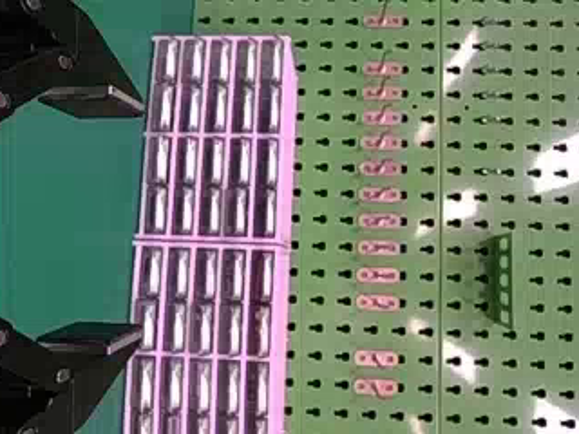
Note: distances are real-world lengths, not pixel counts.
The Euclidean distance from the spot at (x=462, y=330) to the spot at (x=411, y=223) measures 21.3 cm.
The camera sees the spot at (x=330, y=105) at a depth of 76.3 cm.
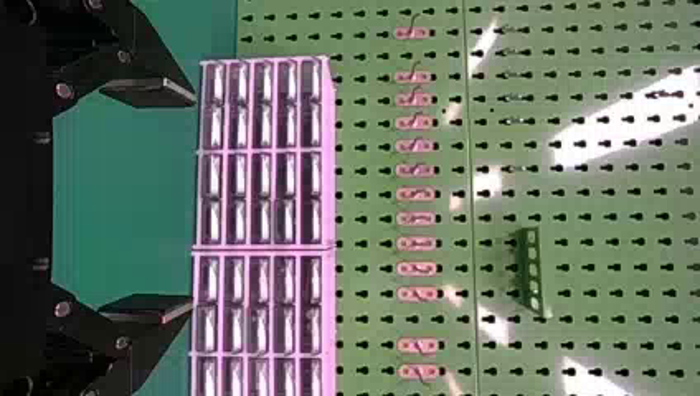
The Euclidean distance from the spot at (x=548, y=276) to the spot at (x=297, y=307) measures 44.5 cm.
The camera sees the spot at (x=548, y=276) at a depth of 63.5 cm.
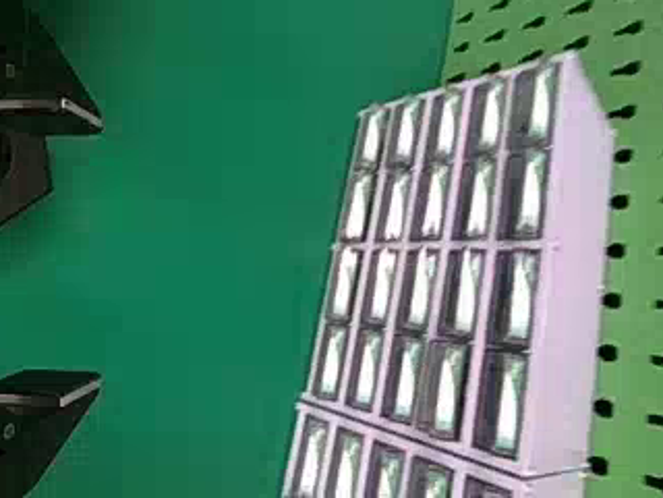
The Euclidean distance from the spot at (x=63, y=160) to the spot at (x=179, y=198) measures 9.2 cm.
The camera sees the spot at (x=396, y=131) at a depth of 48.1 cm.
